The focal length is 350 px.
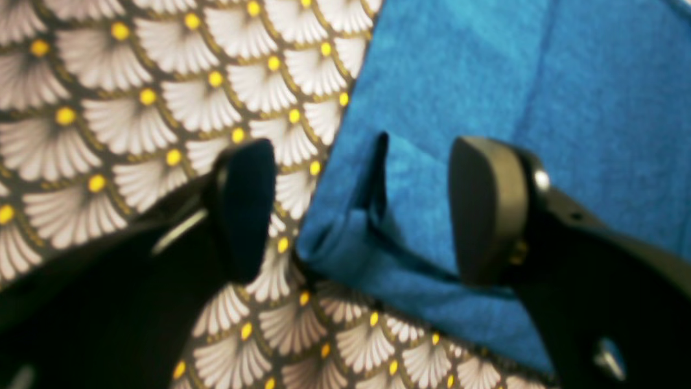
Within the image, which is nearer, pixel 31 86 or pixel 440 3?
pixel 31 86

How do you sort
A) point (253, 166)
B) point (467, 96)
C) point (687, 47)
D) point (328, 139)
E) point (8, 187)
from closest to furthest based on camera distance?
point (253, 166) < point (8, 187) < point (328, 139) < point (467, 96) < point (687, 47)

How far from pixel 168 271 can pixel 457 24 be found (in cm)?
20.9

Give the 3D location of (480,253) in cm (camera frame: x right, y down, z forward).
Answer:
(3.4, 1.5, 8.7)

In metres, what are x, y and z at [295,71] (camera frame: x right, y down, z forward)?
(-0.025, -0.061, 0.174)

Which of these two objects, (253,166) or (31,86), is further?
(31,86)

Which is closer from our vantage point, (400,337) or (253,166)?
(253,166)

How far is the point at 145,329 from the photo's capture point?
7.0 centimetres

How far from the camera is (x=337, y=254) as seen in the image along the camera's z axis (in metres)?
0.167

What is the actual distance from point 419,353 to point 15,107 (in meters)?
0.204

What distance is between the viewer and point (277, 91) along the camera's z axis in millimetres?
171

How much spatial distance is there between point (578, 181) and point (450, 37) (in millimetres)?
138

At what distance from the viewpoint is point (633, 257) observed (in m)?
0.057

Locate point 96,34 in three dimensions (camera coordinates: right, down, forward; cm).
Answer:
(-10.0, -6.5, 14.5)

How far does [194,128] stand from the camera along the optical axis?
0.157 meters

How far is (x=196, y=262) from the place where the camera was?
0.082 meters

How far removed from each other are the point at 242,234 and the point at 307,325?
0.298 ft

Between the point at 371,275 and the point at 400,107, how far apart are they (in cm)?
9.1

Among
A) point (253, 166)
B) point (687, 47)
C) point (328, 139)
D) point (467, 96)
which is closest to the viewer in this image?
point (253, 166)

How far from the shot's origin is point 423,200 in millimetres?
191

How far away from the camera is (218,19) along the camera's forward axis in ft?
0.532

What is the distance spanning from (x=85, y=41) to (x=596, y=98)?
312mm

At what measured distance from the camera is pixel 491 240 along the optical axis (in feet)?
0.266
